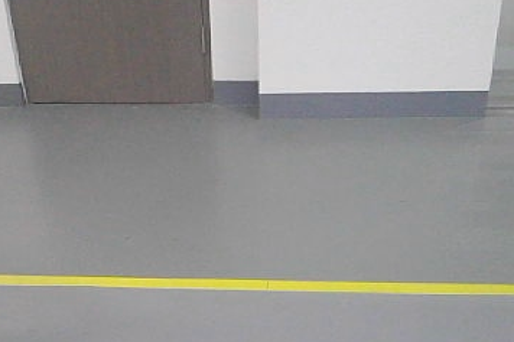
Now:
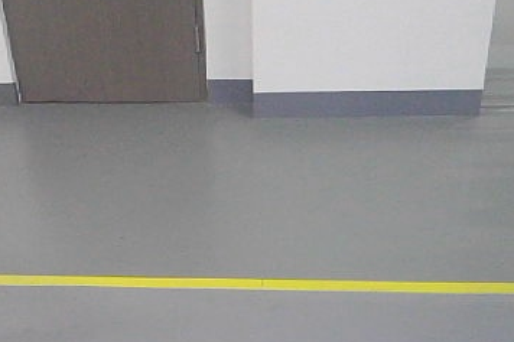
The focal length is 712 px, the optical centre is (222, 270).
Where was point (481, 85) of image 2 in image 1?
[487, 87]
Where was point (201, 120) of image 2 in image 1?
[206, 121]
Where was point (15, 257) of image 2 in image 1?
[20, 257]
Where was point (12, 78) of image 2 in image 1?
[18, 79]
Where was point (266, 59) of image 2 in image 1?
[272, 61]
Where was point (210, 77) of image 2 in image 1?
[215, 78]
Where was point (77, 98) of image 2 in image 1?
[82, 99]
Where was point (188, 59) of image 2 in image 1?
[193, 60]
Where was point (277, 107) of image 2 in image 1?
[283, 108]
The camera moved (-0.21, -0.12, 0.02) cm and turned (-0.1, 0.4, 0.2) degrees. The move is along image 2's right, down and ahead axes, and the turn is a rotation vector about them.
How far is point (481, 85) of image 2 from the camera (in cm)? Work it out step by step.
In image 1: (487, 87)
Lens distortion: small
Without the rotation = (487, 87) rotated by (0.1, -0.4, -0.2) degrees = (481, 85)
Shift in x = 481 - 481 = 0 px, too small to triangulate
Depth by eye ≈ 294.6 cm
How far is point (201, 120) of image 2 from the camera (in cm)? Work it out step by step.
In image 1: (206, 121)
Lens distortion: small
Without the rotation = (206, 121) rotated by (0.1, -0.4, -0.2) degrees = (200, 120)
Shift in x = 200 - 201 = -1 px, too small to triangulate
Depth by eye ≈ 312.1 cm
